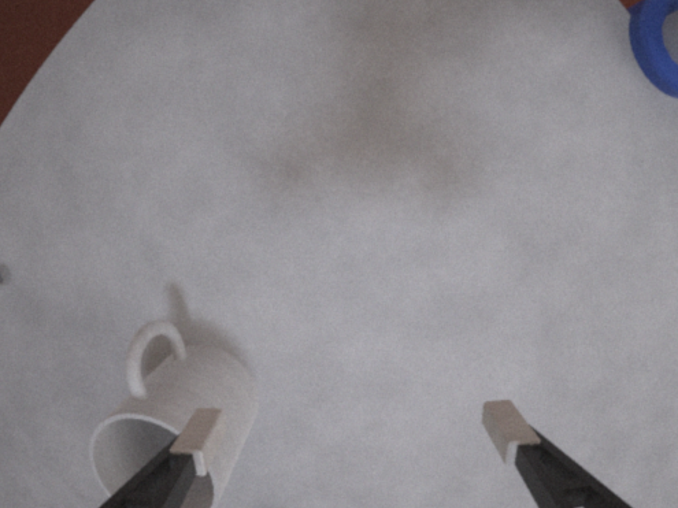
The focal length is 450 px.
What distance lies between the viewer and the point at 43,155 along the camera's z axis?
316mm

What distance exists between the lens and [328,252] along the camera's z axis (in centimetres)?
31.6

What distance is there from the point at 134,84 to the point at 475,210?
0.267m

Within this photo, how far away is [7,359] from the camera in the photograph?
1.146ft

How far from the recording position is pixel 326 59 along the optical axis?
295 mm

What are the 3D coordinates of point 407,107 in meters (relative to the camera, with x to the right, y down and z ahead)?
(0.046, -0.101, 0.297)

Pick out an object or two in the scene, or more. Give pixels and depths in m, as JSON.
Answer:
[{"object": "mug", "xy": [173, 408], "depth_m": 0.237}]

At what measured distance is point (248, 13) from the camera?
292mm

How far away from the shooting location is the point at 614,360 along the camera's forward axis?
0.316 m

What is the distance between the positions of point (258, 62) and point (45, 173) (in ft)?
0.645

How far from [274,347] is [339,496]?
147mm

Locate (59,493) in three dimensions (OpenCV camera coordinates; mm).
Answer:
(-305, 247, 373)

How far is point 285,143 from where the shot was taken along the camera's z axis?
0.305 metres

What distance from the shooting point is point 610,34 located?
0.905 feet
